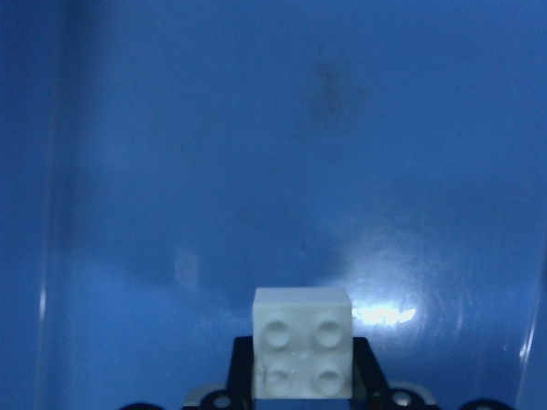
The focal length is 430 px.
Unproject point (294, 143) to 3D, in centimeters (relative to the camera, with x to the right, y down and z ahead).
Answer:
(0.8, -2.4, 16.7)

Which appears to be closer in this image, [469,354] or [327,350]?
[327,350]

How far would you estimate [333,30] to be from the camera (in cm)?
16.2

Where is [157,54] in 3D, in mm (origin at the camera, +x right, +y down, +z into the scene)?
(-43, -56, 159)

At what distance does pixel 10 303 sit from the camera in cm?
16.7

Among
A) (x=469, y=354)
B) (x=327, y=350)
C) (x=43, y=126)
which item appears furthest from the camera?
(x=469, y=354)

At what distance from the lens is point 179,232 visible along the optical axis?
16.8 cm

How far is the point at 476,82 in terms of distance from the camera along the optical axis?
6.62 inches

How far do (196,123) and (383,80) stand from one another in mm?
74

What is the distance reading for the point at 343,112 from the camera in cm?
16.6

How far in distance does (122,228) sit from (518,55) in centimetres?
17.0

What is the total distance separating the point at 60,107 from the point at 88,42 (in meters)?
0.026

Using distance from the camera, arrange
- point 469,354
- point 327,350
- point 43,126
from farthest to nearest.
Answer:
point 469,354 → point 43,126 → point 327,350

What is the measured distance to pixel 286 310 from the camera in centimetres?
13.8

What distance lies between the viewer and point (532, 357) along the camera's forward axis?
18.4 cm

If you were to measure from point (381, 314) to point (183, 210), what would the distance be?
0.302 ft

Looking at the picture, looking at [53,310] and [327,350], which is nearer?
[327,350]

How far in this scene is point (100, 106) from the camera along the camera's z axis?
160mm

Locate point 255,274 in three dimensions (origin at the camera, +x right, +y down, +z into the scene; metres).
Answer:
(-0.007, 0.028, 0.172)

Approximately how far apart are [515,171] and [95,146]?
167mm

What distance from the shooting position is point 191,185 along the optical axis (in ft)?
0.545

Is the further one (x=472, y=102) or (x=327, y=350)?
(x=472, y=102)

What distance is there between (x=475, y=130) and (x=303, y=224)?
0.257ft
